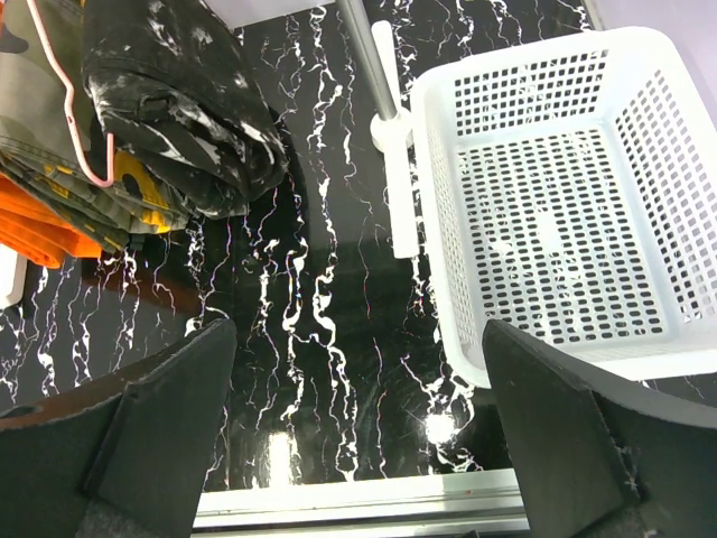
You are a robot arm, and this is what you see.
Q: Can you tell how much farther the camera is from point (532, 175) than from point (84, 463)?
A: Approximately 0.457 m.
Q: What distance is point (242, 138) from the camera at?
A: Depth: 0.506 m.
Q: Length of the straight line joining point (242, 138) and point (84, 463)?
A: That's roughly 0.484 m.
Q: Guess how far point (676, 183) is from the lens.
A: The camera is 0.432 m from point (676, 183).
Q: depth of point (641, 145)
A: It's about 0.475 m away.
